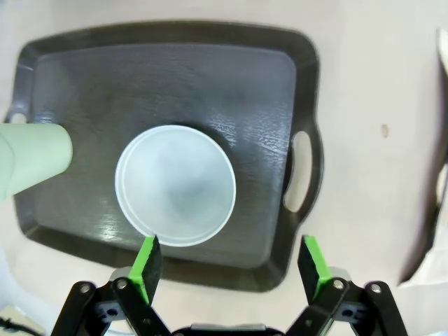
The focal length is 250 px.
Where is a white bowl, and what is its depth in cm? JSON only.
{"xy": [176, 185], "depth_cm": 27.0}
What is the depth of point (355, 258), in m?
0.289
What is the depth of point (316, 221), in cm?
28.3
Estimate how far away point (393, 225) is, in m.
0.276
